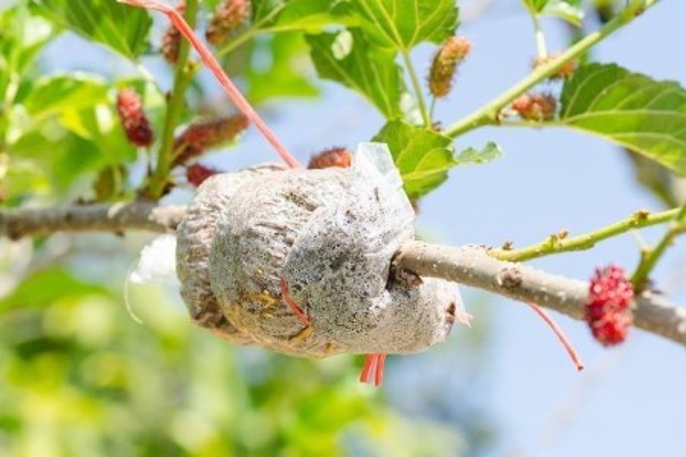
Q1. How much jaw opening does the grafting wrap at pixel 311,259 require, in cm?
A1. 6.6cm

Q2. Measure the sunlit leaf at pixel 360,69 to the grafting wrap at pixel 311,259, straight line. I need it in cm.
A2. 15.6cm

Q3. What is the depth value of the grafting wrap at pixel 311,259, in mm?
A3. 576mm

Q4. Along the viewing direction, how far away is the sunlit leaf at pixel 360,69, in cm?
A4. 71.6cm

